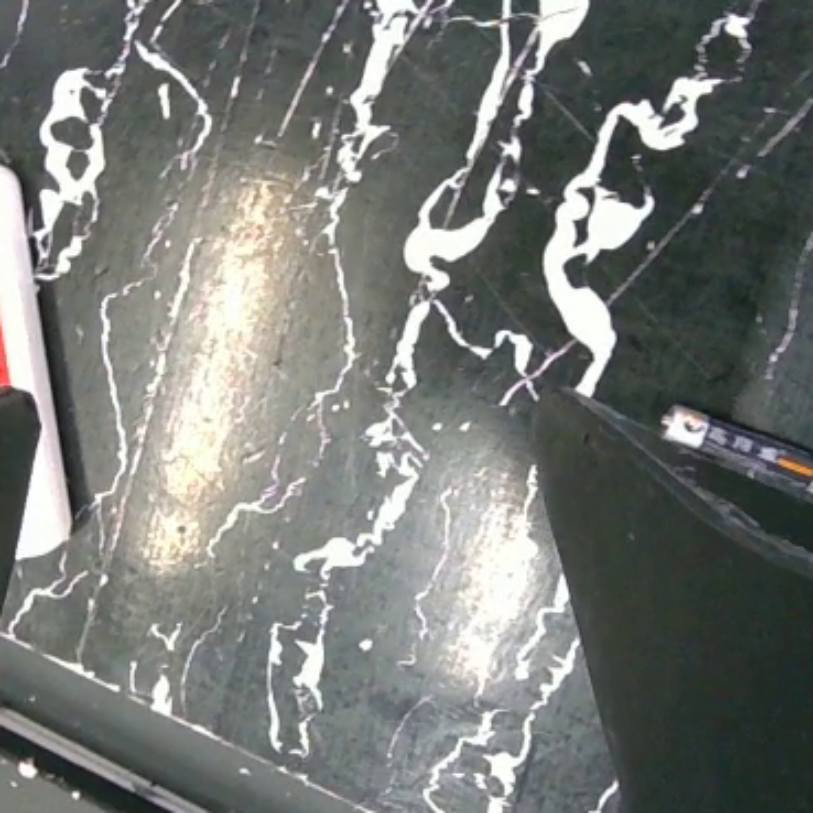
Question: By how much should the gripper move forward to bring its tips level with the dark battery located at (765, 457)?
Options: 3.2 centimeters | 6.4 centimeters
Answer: 3.2 centimeters

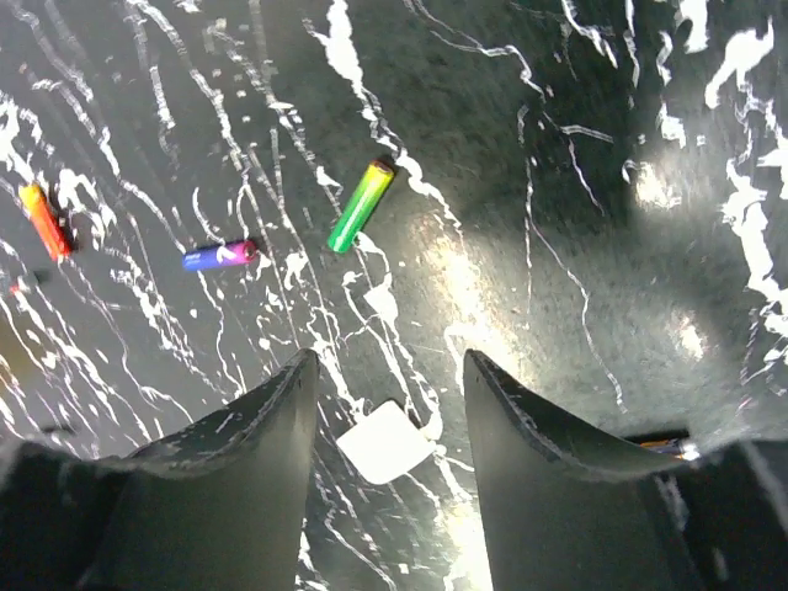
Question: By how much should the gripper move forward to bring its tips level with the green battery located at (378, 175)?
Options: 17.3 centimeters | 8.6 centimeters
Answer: 8.6 centimeters

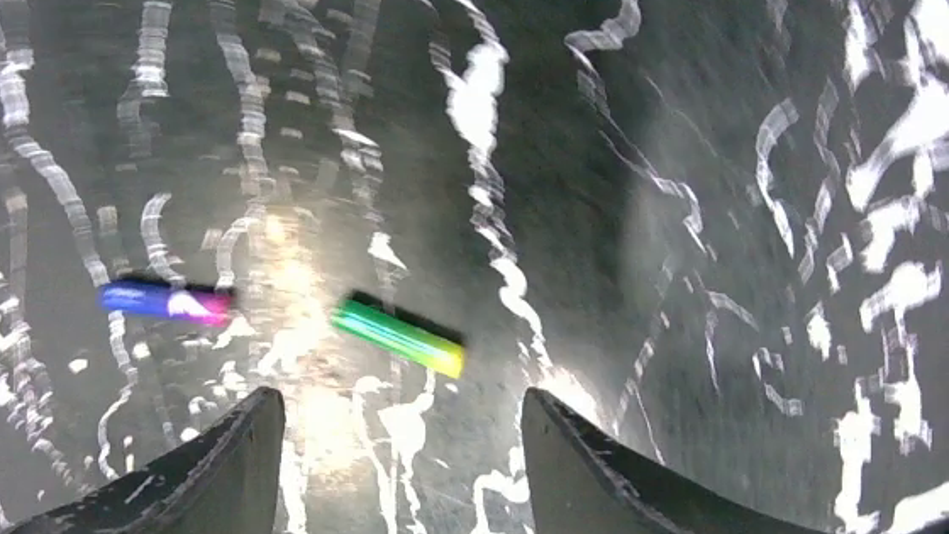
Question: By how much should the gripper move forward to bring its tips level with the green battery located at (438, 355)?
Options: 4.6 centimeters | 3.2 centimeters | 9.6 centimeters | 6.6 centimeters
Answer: 4.6 centimeters

